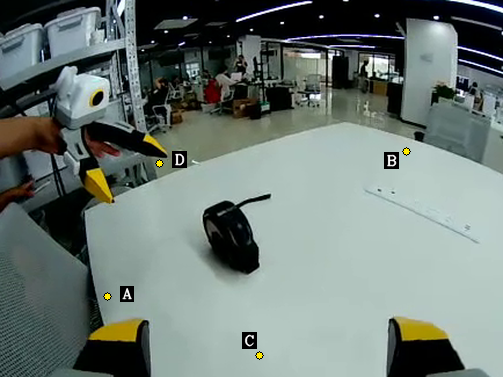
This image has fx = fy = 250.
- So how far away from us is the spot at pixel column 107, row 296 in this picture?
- ~30.0 cm
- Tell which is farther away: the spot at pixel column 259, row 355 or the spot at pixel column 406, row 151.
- the spot at pixel column 406, row 151
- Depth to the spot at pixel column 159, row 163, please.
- ~293.6 cm
